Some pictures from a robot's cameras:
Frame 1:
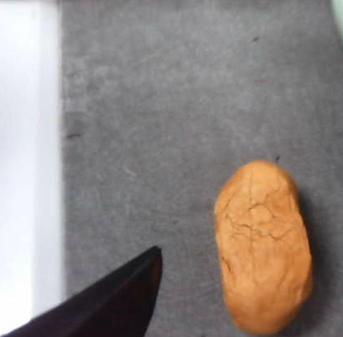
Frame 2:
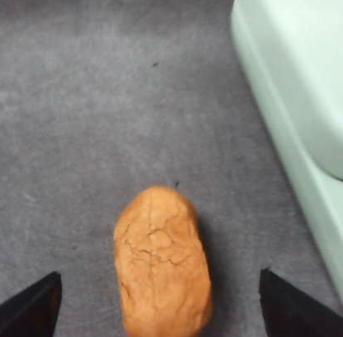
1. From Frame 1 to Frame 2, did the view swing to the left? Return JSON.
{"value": "no"}
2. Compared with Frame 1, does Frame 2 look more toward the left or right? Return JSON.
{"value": "right"}
